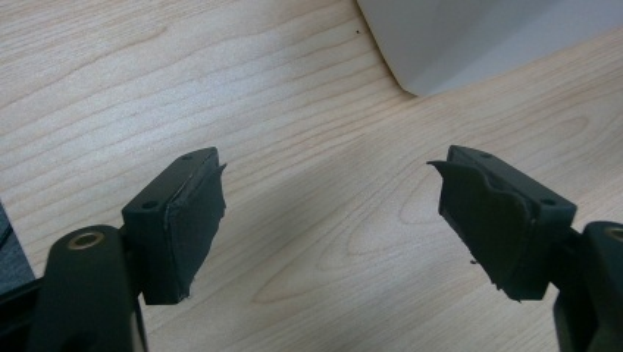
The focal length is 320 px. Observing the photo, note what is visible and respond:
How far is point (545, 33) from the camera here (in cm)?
12.1

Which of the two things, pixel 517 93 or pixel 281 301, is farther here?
pixel 517 93

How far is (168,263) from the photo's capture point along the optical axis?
2.92 inches

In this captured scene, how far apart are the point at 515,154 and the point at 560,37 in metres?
0.057

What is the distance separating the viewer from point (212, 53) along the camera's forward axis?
15.1cm

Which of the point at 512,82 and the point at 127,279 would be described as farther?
the point at 512,82

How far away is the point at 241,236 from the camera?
0.458 feet

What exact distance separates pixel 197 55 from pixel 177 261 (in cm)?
10.9

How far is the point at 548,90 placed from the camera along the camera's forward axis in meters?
0.177

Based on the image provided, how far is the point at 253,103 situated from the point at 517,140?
140 millimetres

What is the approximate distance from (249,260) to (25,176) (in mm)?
98

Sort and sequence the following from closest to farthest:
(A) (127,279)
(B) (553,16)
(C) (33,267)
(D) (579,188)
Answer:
1. (A) (127,279)
2. (B) (553,16)
3. (C) (33,267)
4. (D) (579,188)

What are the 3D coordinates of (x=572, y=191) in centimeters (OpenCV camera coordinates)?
(14.1, 0.9, 16.9)

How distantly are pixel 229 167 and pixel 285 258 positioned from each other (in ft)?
0.157

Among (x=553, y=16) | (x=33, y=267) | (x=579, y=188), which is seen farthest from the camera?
(x=579, y=188)

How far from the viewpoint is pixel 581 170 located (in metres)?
0.172

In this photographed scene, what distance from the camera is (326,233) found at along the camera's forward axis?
0.145 m

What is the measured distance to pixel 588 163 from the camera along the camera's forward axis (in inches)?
6.84

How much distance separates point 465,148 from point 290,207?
0.254 ft

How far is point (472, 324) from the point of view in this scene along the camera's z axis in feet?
0.490

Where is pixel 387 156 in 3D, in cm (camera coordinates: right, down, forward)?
(3.8, -0.9, 15.6)

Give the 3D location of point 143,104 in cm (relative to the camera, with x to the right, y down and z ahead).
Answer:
(-7.5, -3.2, 14.2)

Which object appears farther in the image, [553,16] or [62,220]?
[62,220]
